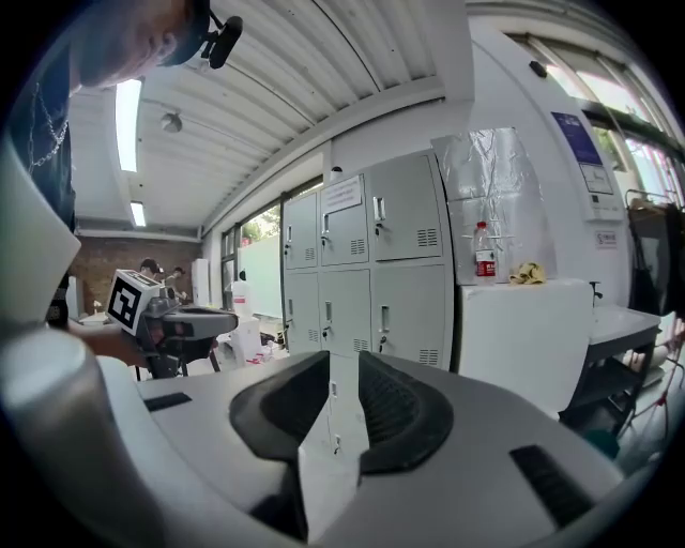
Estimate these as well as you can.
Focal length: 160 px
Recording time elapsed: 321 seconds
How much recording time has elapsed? The elapsed recording time is 321 seconds.
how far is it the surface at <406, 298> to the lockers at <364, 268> 21.6 centimeters
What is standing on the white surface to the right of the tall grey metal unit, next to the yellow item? a plastic bottle with a red label
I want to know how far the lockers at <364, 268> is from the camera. 69.6 centimeters
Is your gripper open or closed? Your gripper is slightly open, with a gap between its black fingers.
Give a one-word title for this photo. Workspace
